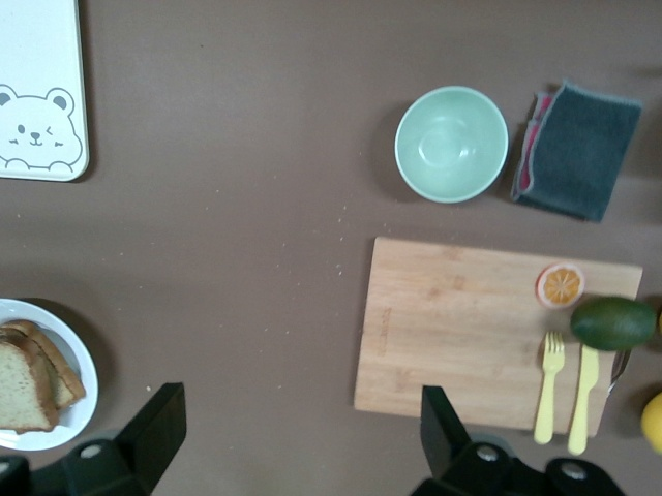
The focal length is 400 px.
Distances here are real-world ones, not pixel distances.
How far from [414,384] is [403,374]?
0.068 ft

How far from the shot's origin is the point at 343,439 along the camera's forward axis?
57.0 cm

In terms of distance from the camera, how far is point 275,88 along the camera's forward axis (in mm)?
476

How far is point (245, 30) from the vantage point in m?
0.464

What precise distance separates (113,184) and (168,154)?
3.31 inches

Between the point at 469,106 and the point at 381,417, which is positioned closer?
the point at 469,106

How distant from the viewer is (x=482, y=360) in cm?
51.9

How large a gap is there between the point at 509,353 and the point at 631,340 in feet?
0.434

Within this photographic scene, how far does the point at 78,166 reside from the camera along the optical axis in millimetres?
499

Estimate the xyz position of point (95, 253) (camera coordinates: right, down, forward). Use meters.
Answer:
(-0.317, 0.005, 0.529)

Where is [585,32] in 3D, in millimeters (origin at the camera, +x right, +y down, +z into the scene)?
(285, -246, 448)

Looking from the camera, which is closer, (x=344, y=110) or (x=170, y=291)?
(x=344, y=110)

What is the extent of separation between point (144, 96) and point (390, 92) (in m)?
0.298

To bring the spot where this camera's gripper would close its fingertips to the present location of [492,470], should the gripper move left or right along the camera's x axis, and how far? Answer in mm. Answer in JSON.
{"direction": "right", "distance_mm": 50}

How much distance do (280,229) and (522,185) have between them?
293 mm

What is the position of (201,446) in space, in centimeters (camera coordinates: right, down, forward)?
(-19.5, 29.0, 58.4)

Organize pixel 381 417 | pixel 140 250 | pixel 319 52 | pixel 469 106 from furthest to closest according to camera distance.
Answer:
pixel 381 417, pixel 140 250, pixel 319 52, pixel 469 106

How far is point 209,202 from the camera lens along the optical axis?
508 mm

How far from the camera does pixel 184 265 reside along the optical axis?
0.526 metres

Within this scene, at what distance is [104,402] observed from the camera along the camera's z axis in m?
0.577

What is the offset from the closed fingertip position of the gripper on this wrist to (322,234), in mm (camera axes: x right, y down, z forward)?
(-4, -80, 345)

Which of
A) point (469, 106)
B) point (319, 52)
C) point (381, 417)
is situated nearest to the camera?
point (469, 106)

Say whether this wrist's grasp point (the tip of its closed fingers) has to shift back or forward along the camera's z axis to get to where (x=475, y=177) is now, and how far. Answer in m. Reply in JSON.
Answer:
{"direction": "forward", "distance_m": 0.283}

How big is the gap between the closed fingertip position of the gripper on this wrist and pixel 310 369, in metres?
0.400

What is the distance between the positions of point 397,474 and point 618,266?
1.350ft

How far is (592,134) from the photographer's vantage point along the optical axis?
17.87 inches

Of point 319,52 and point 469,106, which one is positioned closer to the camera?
point 469,106
